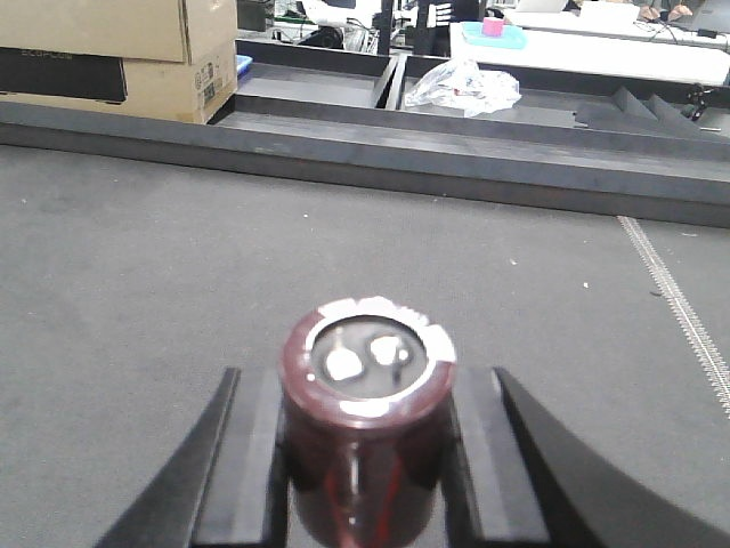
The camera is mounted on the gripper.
[request] how far is it the spot at (x=367, y=424) to the spot at (x=138, y=263)
Give it in centimetres.
[reply] about 68.3 centimetres
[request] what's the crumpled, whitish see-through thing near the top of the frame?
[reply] It looks like a clear plastic bag.
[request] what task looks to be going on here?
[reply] gripping a dark red cylindrical object
[request] Say the depth of the spot at (x=138, y=263). Give it in centimetres.
[reply] about 71.0 centimetres
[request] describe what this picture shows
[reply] A gripper's dark fingers hold a shiny dark red cylindrical object over a plain grey surface, with a cardboard box, a crumpled plastic bag and other clutter beyond a dark metal frame.
